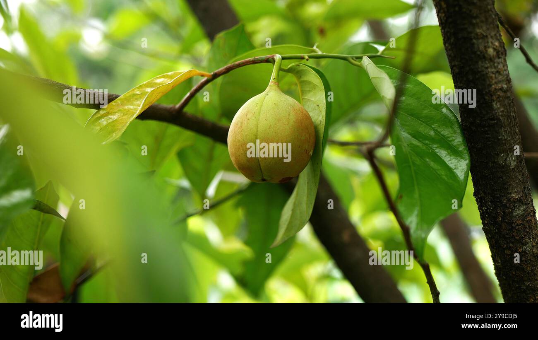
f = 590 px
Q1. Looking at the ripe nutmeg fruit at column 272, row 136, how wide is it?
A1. Looks like 2.0 inches.

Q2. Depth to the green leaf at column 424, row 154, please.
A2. Somewhere near 14.4 inches.

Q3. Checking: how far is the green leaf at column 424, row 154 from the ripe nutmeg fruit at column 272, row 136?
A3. They're about 3.9 inches apart.

